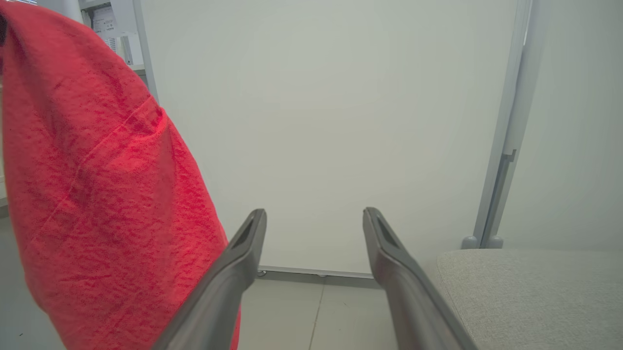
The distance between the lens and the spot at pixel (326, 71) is 62.0 cm.
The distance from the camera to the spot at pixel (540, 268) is 36.8 cm.
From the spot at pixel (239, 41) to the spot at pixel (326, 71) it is 23.9 cm.
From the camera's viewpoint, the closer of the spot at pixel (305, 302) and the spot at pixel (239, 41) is the spot at pixel (239, 41).
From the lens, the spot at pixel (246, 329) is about 68.3 cm away.
